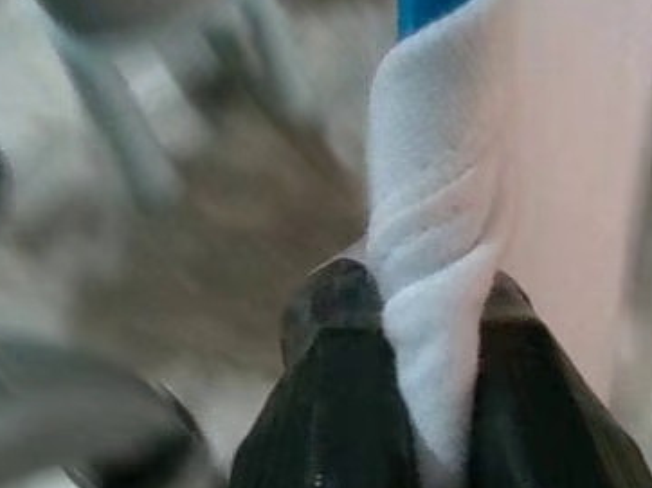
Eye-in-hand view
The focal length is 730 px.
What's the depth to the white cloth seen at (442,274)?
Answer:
Approx. 7 cm
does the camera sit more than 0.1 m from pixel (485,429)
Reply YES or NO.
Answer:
NO
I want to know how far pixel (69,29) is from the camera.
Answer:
Approx. 92 cm
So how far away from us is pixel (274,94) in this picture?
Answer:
Approx. 112 cm
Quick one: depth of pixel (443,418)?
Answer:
Approx. 6 cm
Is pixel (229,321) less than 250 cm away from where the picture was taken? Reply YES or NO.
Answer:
YES
